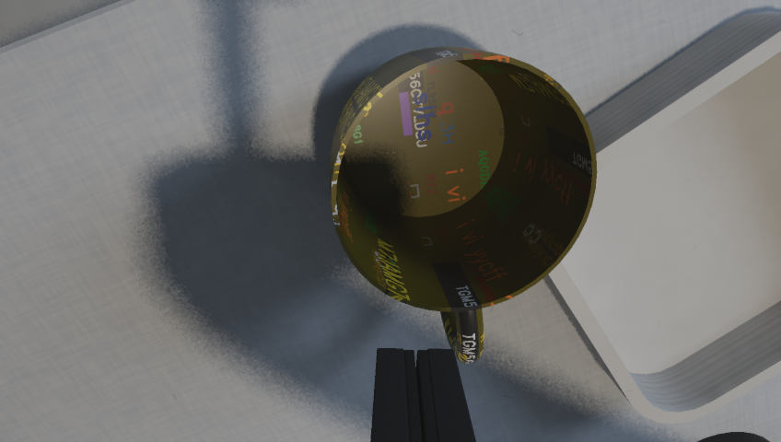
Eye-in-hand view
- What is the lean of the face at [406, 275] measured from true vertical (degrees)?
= 2
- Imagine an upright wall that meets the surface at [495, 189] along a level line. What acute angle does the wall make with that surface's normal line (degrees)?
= 79
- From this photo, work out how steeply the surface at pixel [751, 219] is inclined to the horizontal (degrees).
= 0
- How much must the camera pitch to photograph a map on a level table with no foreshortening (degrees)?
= 24
